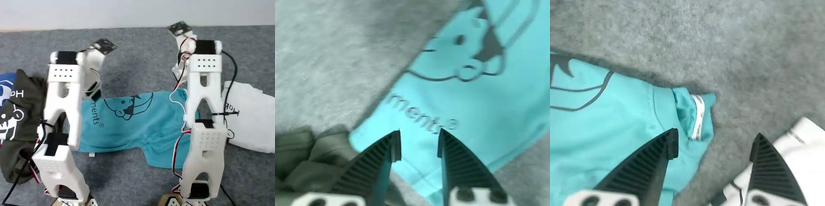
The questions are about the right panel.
Distance of the spot at (645, 56) relative to the grey table seen at (756, 51)? No need to be exact. Reply in plain English.
I'd say 11 cm.

At what distance from the camera does the grey table seen at (756, 51) appear? No need to be exact. Reply in plain English.
Roughly 20 cm from the viewpoint.

How far does the white shirt seen at (801, 142) sit from the teal shirt seen at (615, 111)? No need to be exact. Reply in plain English.
Close to 20 cm.

depth of the teal shirt seen at (615, 111)
No need to be exact. Reply in plain English.
I'd estimate 19 cm.

For the white shirt seen at (801, 142) and the spot at (703, 12), whose distance to the camera is larger? Reply in plain English.
The white shirt seen at (801, 142) is the more distant one.

Estimate how far the spot at (646, 183) lies from the spot at (559, 170) in the physical scene. No need to be exact. Reply in plain English.
Close to 16 cm.

